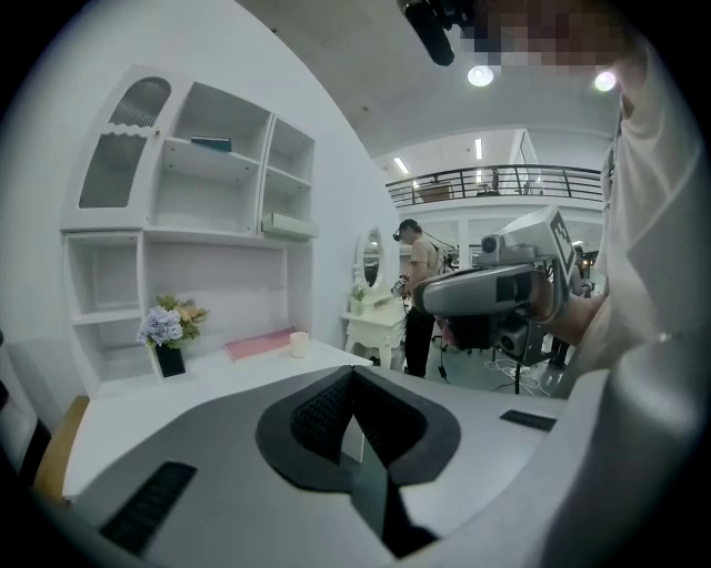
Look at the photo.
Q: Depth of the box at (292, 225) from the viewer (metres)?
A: 0.64 m.
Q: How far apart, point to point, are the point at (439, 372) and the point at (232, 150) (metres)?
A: 2.65 m.
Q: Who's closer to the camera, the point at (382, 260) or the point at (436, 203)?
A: The point at (382, 260).
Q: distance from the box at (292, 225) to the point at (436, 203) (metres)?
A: 4.14 m.
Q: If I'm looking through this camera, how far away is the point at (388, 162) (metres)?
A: 4.23 m.
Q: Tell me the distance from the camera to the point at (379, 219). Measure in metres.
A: 1.87 m.
